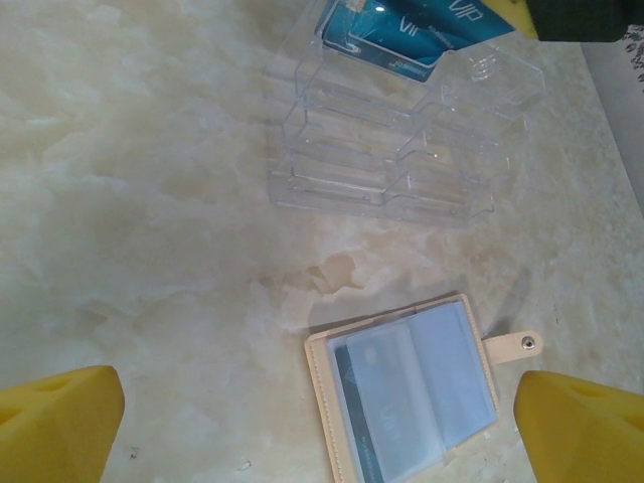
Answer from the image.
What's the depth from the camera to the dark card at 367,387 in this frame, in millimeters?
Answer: about 256 millimeters
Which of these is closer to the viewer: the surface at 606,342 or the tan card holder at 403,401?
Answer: the tan card holder at 403,401
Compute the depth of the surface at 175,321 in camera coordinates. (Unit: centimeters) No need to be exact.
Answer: about 21 centimeters
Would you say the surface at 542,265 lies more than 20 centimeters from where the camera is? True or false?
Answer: true
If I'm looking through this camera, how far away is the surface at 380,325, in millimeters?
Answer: about 276 millimeters
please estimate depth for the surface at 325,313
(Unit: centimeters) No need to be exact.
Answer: about 26 centimeters
